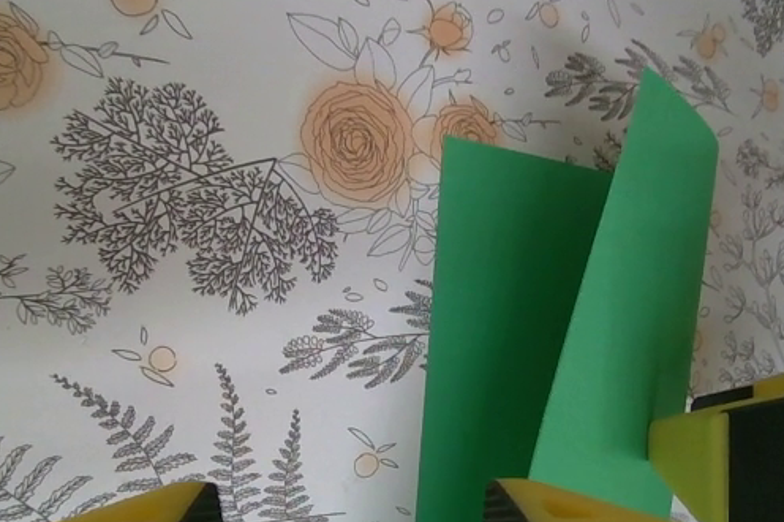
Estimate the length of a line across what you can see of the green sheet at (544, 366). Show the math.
Physical span ≈ 8.9 cm
Edge pixels: (429, 358), (686, 377)
Span in the image = √((686 − 429)² + (377 − 358)²) = 258 px
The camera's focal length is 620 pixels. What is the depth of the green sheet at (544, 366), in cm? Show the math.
Depth = focal length × physical span / span in the image = 620 × 8.9 / 258 = 21.4 cm
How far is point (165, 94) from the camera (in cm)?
17.5
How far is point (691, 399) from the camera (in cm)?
26.1
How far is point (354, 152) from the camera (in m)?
0.199
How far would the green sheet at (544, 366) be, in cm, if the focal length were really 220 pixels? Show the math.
Depth = focal length × physical span / span in the image = 220 × 8.9 / 258 = 7.6 cm
